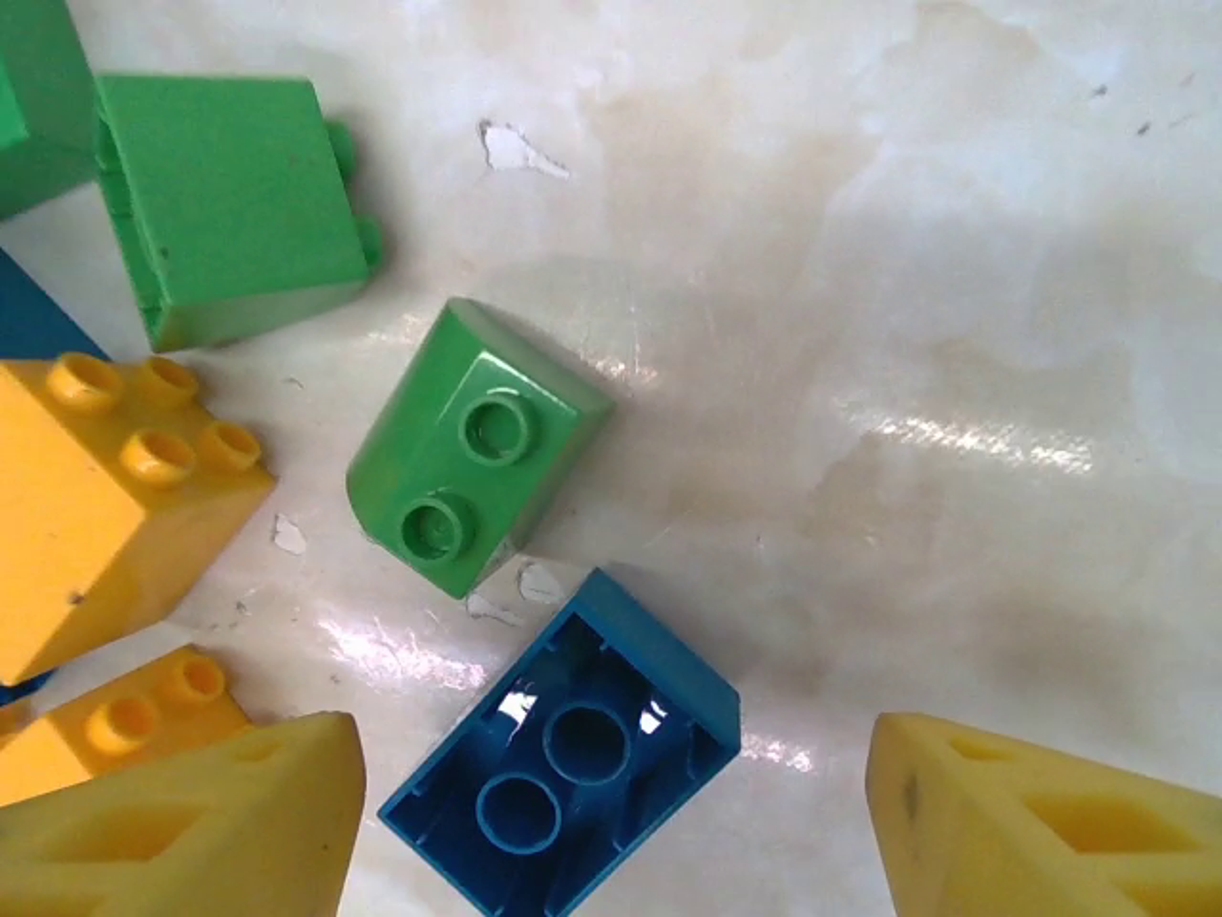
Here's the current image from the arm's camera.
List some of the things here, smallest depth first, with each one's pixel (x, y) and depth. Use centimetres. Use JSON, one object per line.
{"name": "green toy brick", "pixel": [470, 449], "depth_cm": 9.5}
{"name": "green toy brick", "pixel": [226, 199], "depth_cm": 10.4}
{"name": "yellow toy brick", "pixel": [119, 490], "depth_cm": 10.5}
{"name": "blue toy brick", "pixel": [608, 723], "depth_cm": 11.7}
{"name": "green toy brick", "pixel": [46, 83], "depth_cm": 12.1}
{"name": "yellow toy brick", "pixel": [178, 702], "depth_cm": 13.1}
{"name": "blue toy brick", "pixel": [31, 325], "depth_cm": 13.2}

